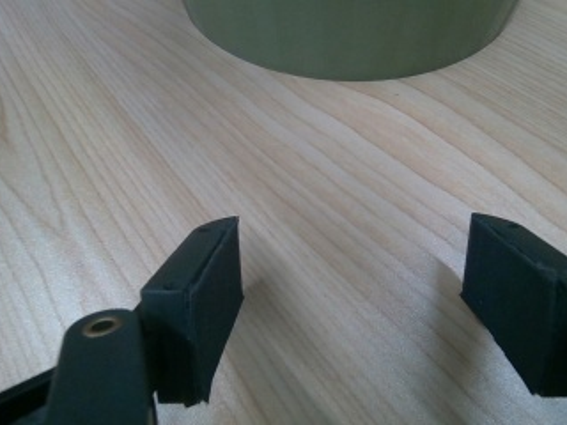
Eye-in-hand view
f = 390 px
The surface at (130, 289) appears at a camera distance of 11.2 centimetres.
Of the surface at (204, 287) and the surface at (325, 188), nearest the camera position is the surface at (204, 287).
The 3D distance between the surface at (325, 188) and the surface at (130, 289) comes to 6.4 centimetres.
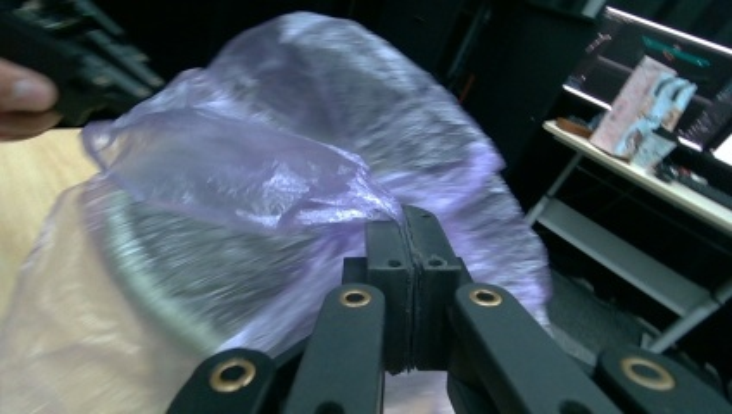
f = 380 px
The surface at (94, 88) appears at a camera distance of 21.1 centimetres.
Of the surface at (574, 192) and the surface at (401, 294), nearest the camera position is the surface at (401, 294).
The 3D distance between the surface at (40, 35) and the surface at (94, 88) comes to 3.6 centimetres.
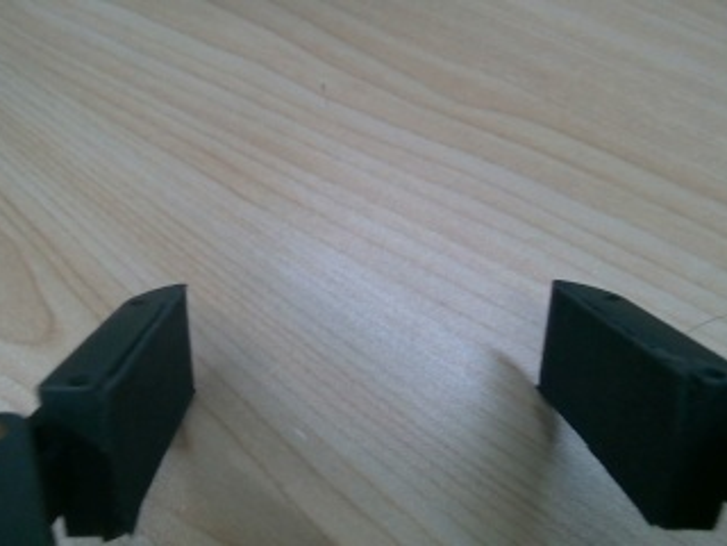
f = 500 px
The surface at (659, 481) appears at a camera distance of 6.7 centimetres.
Of the surface at (625, 442) and the surface at (348, 344), nearest the camera position is the surface at (625, 442).
The 3D distance between the surface at (682, 139) and the surface at (460, 490) comes to 12.5 centimetres.
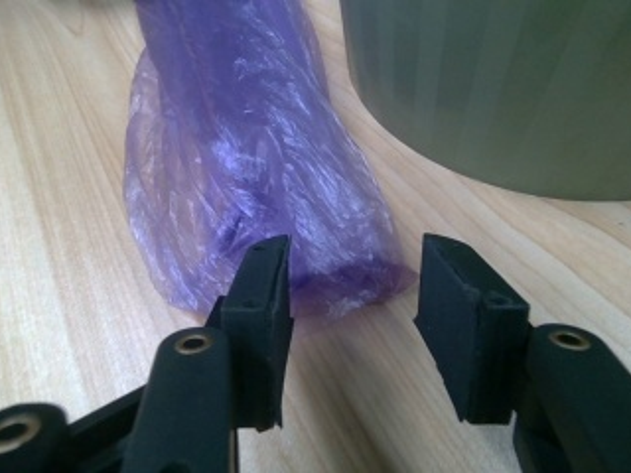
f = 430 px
The surface at (355, 123) appears at a camera distance of 16.4 centimetres.
Of the surface at (320, 77) and the surface at (582, 192), nearest the camera position is the surface at (582, 192).
The 3D distance between the surface at (292, 397) and the surface at (582, 192) comes to 10.7 centimetres.
